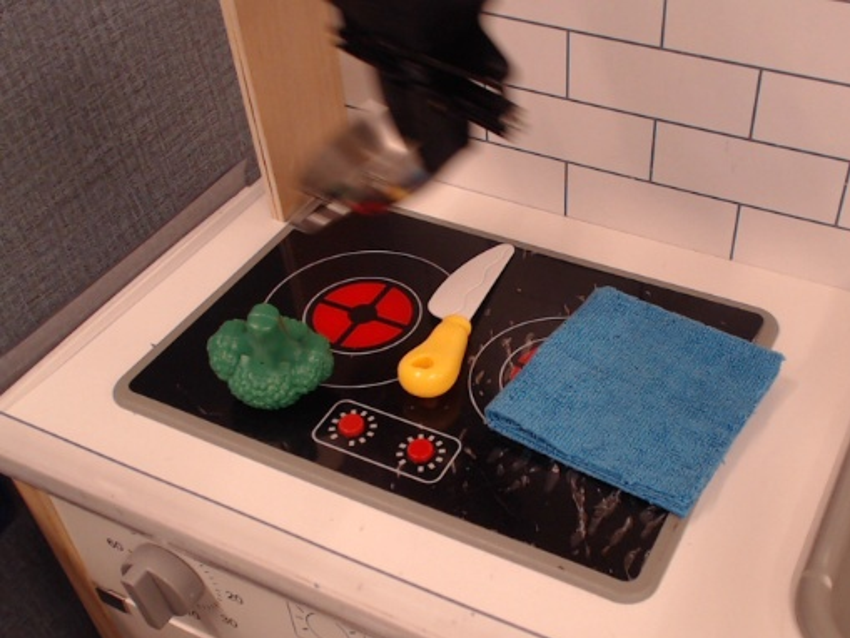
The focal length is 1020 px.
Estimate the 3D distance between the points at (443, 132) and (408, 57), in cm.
3.4
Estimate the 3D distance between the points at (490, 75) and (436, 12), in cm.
3.6
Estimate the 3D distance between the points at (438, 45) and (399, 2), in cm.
2.3
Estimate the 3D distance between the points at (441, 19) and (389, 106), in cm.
5.3
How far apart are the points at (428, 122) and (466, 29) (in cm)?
4.1
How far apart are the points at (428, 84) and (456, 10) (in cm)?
3.0
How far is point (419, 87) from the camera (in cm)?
41.0
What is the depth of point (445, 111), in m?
0.419
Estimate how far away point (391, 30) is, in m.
0.401
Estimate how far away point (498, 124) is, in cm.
40.3
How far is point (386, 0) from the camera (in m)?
0.388
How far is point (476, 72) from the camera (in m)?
0.386
